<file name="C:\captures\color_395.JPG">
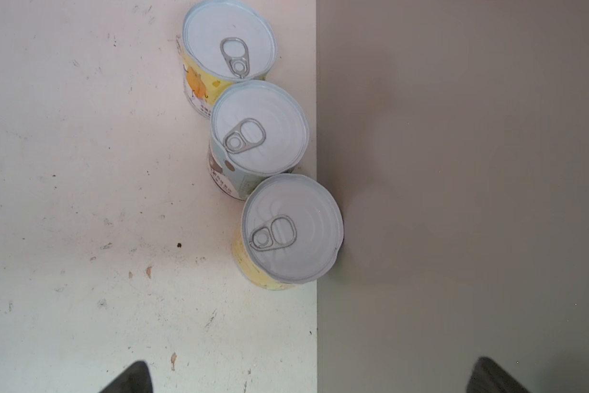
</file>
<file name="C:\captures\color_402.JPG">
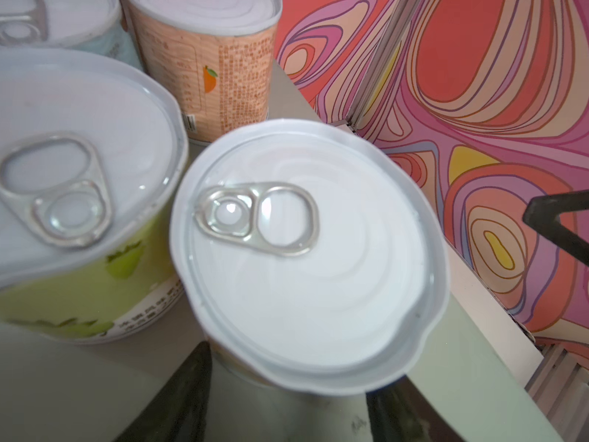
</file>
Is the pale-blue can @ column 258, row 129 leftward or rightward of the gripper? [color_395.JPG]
left
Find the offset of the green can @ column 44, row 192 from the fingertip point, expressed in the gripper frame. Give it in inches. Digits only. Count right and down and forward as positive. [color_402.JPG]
[-2.2, -2.6, -0.2]
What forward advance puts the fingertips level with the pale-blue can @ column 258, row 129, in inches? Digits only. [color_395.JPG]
7.0
